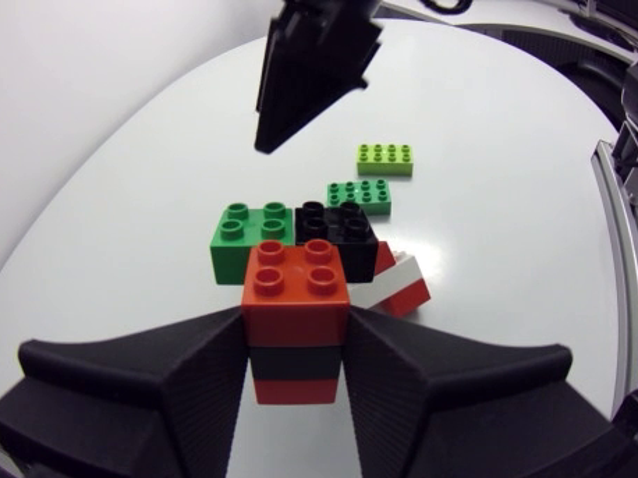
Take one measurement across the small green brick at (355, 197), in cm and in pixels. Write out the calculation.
Actual size: about 6.2 cm
Endpoints: (328, 197), (390, 197)
Apparent size = 390 - 328 = 62 px
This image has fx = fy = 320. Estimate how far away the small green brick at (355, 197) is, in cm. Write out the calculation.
Distance from the camera = focal length * actual size / apparent size = 320 * 6.2 / 62 = 32.0 cm
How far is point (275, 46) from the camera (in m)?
0.144
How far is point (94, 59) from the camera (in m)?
0.502
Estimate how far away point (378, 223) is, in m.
0.306
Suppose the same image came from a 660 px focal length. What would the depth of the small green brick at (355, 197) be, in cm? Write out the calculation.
Distance from the camera = focal length * actual size / apparent size = 660 * 6.2 / 62 = 66.0 cm
